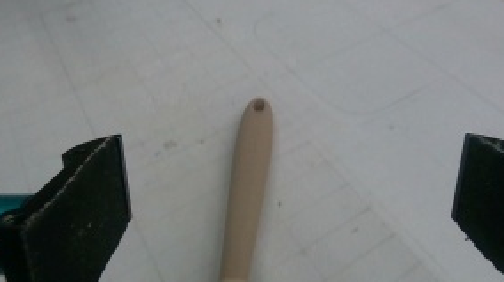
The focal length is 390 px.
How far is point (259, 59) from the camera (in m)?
0.309
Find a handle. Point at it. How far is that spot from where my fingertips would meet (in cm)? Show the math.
Where the fingertips would meet: at (280, 160), depth ≈ 11.2 cm
Handle: at (251, 160), depth ≈ 22.6 cm
Forward = object depth - fingertip depth = 22.6 - 11.2 = 11.4 cm
Right of the fingertips ≈ -0.8 cm
Down from the fingertips ≈ 0.7 cm
Total distance = √(forward² + right² + down²) = √(11.4² + (-0.8)² + 0.7²) = 11.4 cm
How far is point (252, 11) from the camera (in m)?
0.355
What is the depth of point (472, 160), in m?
0.083
